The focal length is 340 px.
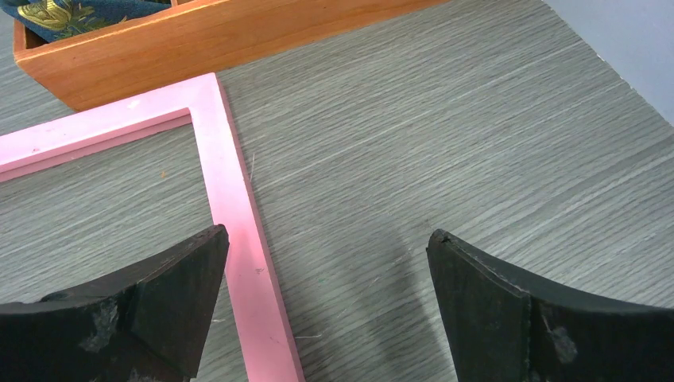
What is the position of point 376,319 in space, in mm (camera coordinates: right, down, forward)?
(22, 62, 171)

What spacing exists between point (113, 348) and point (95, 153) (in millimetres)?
184

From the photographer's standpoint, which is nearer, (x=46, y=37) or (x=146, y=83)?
(x=46, y=37)

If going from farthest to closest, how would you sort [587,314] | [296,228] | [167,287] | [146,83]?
[146,83], [296,228], [167,287], [587,314]

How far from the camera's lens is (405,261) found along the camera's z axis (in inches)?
7.14

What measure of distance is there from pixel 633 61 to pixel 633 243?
0.431 ft

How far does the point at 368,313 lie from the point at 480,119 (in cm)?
13.5

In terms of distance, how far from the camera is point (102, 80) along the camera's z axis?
20.5 centimetres

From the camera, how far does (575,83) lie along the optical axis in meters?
0.220

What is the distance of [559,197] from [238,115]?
0.197m

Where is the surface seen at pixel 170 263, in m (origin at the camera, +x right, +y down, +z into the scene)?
(-0.048, 0.020, 0.101)

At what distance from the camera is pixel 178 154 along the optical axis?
21.2cm

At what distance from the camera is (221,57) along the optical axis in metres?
0.221

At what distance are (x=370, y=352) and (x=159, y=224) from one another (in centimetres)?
13.5

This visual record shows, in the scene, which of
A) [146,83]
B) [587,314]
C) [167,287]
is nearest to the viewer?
[587,314]

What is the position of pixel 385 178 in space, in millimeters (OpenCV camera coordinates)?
(31, -10, 200)

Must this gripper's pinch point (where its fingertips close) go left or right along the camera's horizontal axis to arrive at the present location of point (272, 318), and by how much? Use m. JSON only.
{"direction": "left", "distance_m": 0.025}

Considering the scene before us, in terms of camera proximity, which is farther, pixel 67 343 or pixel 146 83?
pixel 146 83

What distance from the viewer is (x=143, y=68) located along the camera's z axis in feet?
0.679

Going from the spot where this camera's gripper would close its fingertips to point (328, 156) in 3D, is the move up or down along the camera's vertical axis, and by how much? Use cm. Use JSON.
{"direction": "up", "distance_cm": 4.1}

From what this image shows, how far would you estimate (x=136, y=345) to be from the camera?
0.082m

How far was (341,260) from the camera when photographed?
18.4cm

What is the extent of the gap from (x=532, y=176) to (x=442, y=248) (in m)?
0.103

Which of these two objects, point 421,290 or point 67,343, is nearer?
point 67,343

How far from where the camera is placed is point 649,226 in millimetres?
182

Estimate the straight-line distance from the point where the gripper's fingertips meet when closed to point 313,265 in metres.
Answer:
0.040

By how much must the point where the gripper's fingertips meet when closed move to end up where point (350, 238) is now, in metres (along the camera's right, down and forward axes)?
(0.013, 0.005, 0.038)
